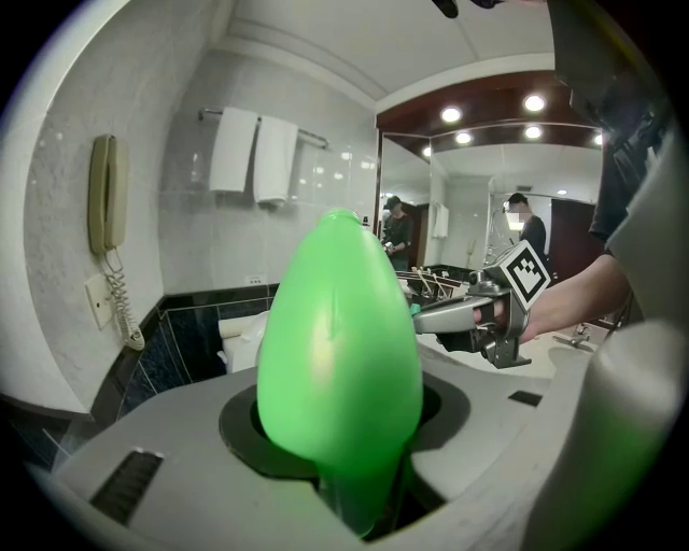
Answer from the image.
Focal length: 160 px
* **farther of the point at 290,234 and the point at 435,244:** the point at 435,244
* **the point at 448,254 distance from viewpoint:** 201.2 centimetres
* **Euclidean distance the point at 290,234 to the point at 429,319:** 73.0 centimetres
* **camera proximity the point at 429,319 vs the point at 418,288:** the point at 429,319
* **the point at 237,331 camera depth:** 61.7 centimetres
* **sensor-to-point at 480,281 distance:** 18.8 centimetres
* **the point at 435,244 → the point at 418,288 length:** 117.1 centimetres
* **estimated 3D distance, the point at 480,281 to the point at 448,254:** 224.6 centimetres
